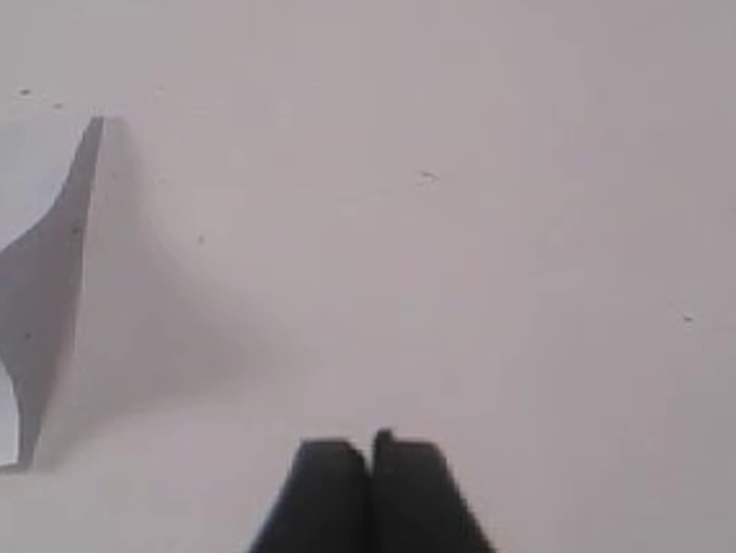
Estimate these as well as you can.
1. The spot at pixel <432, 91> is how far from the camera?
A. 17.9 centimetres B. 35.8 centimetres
B.
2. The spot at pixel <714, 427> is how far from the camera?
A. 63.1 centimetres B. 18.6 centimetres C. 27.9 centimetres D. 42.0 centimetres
C.
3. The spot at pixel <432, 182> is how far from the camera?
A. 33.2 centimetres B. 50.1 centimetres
A.
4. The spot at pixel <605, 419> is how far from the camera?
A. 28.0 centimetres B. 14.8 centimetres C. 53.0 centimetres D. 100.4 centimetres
A.
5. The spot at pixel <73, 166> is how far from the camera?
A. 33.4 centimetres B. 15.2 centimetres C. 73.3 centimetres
A.
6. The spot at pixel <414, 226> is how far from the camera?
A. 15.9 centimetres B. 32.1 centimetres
B.
